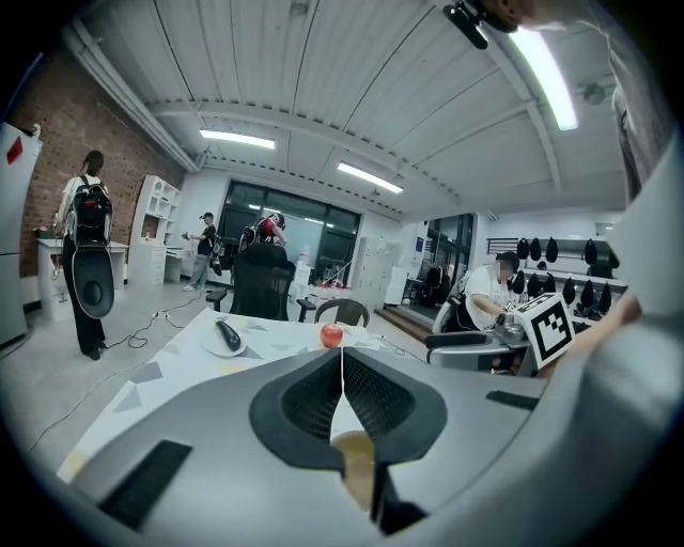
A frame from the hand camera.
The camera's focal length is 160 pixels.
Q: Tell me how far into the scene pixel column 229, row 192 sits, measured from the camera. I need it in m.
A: Its depth is about 3.3 m.
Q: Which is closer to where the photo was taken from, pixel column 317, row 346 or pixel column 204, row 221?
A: Pixel column 317, row 346 is closest.
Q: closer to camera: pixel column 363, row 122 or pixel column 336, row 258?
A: Pixel column 363, row 122 is closer.
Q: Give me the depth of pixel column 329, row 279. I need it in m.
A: The camera is 4.3 m from pixel column 329, row 279.
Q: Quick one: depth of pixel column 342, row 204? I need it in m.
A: Roughly 4.1 m.
